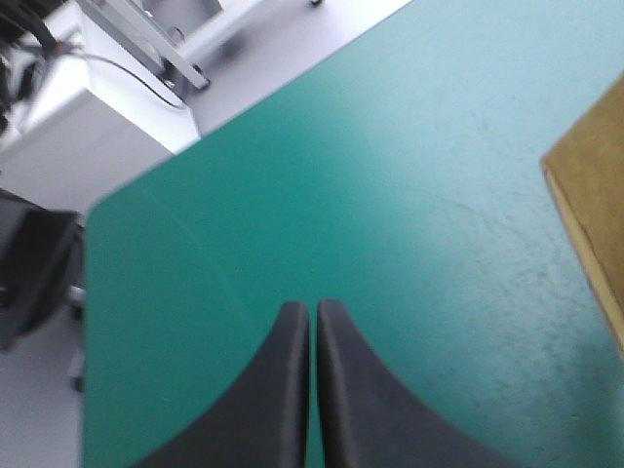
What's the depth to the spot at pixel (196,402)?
About 42.6 cm.
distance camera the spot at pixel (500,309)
About 35.6 cm.
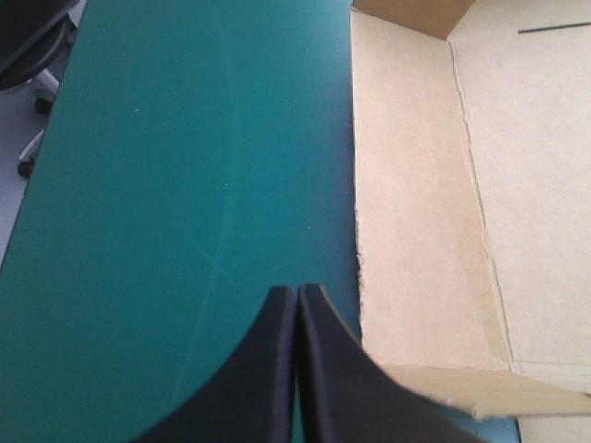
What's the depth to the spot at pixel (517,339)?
About 29.3 cm.
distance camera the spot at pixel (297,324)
About 9.8 cm.
